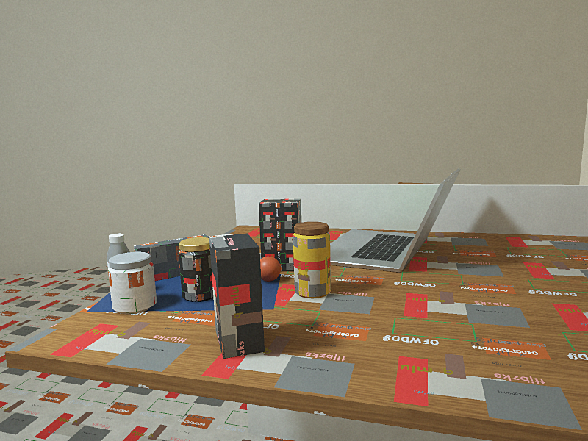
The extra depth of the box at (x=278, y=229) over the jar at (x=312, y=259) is 7.1 inches.
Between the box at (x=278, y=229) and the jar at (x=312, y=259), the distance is 7.9 inches.
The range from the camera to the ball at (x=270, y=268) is 39.0 inches.
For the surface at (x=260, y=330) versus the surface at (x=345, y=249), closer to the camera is the surface at (x=260, y=330).
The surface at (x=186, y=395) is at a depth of 81.8 inches.
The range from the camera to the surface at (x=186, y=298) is 35.7 inches.
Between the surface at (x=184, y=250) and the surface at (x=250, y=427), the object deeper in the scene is the surface at (x=250, y=427).
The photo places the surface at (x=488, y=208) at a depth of 54.5 inches.
